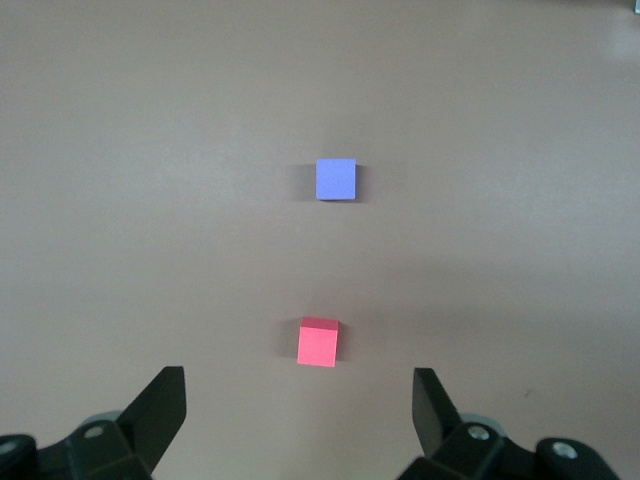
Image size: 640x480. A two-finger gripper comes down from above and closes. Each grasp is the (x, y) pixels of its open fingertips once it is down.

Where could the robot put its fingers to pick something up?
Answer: [[311, 180], [359, 180]]

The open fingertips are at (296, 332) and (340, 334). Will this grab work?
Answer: Yes

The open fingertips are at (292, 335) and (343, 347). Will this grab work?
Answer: Yes

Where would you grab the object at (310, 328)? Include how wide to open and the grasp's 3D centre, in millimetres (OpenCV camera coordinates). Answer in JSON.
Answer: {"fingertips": [[294, 337], [341, 342]], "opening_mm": 81, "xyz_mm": [-9, 162, 654]}

